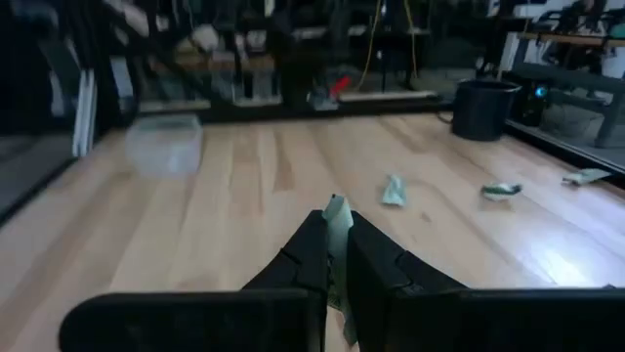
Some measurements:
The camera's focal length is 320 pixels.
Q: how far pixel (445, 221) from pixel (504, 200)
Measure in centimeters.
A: 9.6
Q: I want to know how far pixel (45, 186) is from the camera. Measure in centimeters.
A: 40.9
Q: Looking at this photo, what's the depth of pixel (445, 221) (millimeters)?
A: 341
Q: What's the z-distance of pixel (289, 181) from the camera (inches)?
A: 16.7
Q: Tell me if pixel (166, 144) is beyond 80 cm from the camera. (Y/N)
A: N.
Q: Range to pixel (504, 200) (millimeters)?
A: 378
